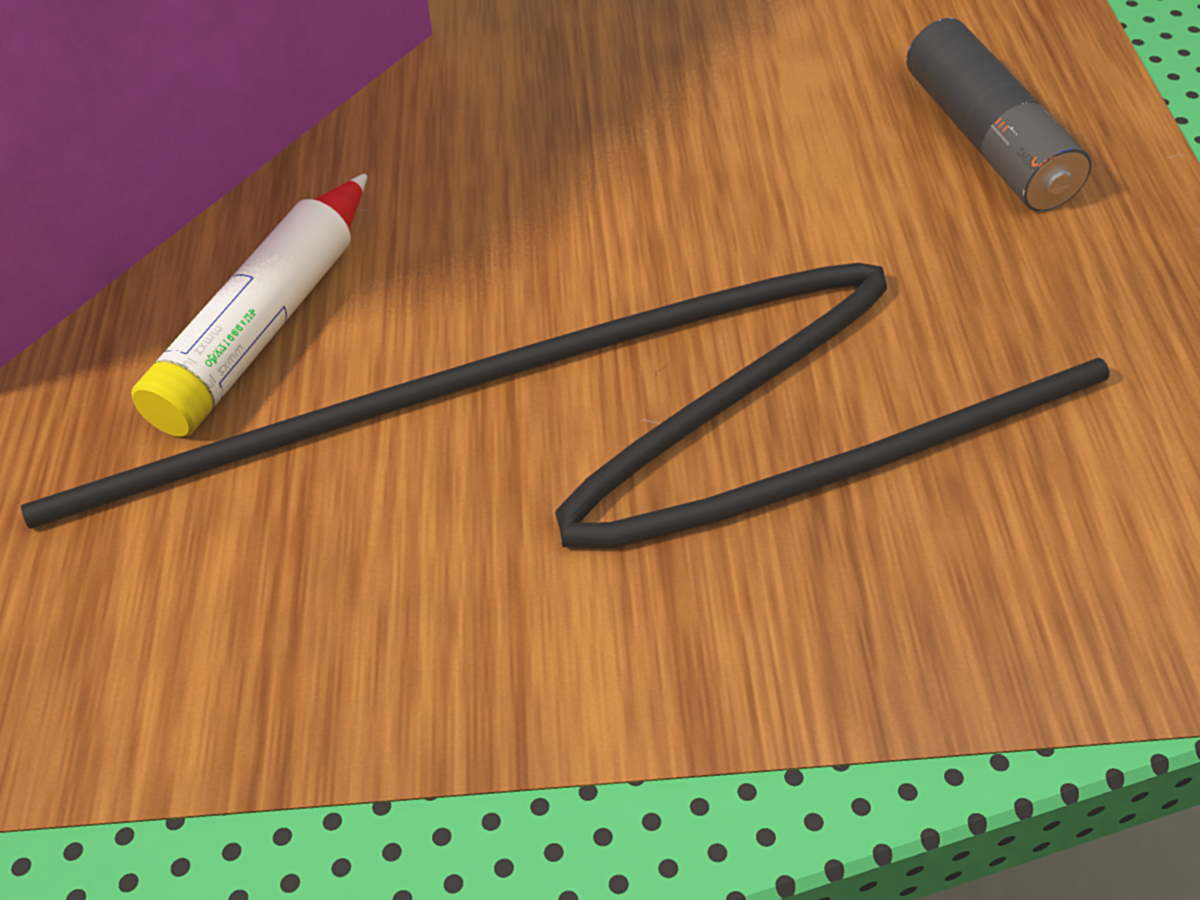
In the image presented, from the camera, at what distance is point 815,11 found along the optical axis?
453mm

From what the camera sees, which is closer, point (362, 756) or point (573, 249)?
point (362, 756)

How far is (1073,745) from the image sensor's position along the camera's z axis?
276 millimetres

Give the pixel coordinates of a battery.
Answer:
(998, 115)

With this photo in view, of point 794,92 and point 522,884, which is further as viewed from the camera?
point 794,92

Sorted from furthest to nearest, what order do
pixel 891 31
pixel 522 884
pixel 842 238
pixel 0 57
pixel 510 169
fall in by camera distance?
pixel 891 31, pixel 510 169, pixel 842 238, pixel 0 57, pixel 522 884

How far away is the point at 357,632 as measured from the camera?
0.988 feet

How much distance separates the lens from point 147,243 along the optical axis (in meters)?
0.385

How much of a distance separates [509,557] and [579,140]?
15.7cm

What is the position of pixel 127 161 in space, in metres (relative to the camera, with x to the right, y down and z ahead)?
(-0.128, -0.078, 0.367)

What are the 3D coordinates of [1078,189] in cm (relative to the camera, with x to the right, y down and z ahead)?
(13.4, -7.3, 38.0)

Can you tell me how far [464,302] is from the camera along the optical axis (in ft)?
1.210

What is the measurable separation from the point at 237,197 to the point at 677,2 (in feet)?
0.542

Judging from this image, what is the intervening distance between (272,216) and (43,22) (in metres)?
0.086

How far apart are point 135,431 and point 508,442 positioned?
9.5 centimetres

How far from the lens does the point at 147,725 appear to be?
0.945 feet

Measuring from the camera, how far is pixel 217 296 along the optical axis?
349 millimetres

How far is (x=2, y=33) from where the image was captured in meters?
0.319
